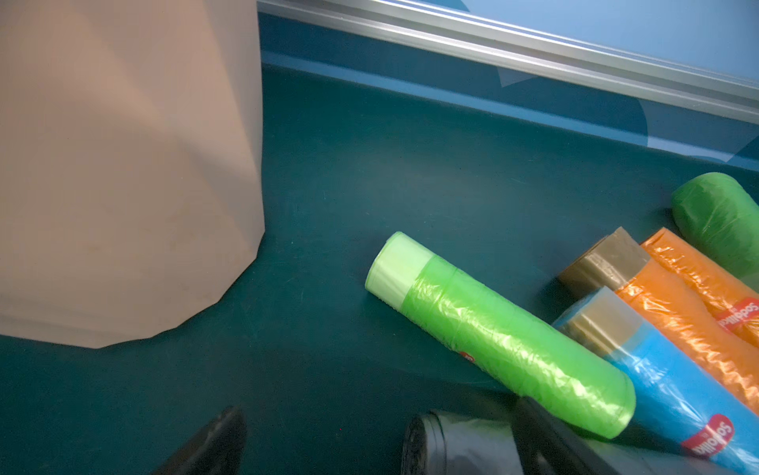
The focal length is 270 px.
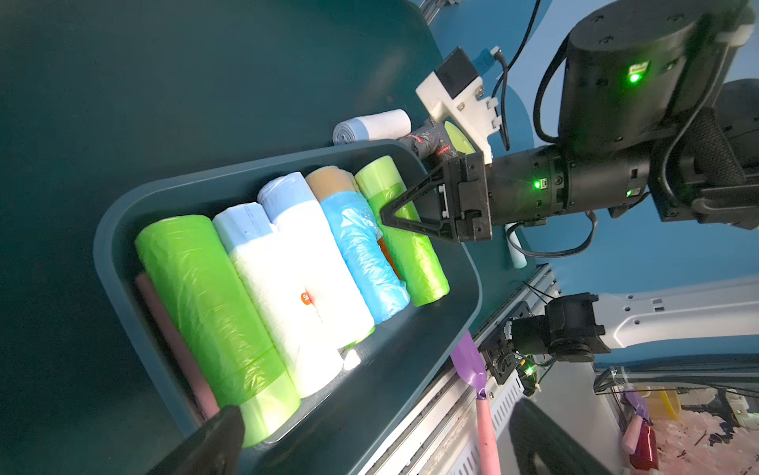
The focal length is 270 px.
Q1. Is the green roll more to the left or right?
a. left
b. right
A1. a.

